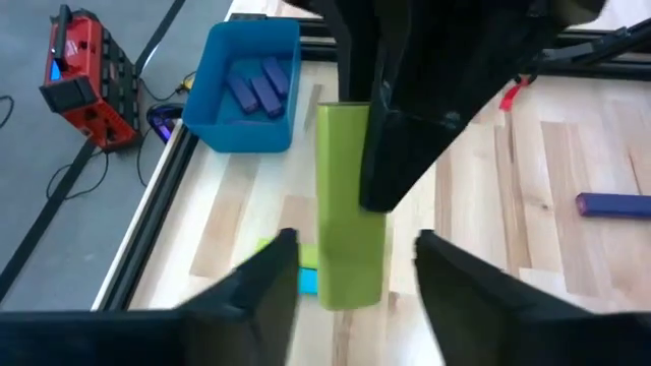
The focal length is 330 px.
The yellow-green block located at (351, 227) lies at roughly 11 cm from the camera.
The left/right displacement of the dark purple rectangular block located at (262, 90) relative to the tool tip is 10 cm left.
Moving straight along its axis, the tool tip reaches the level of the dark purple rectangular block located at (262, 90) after 38 cm.
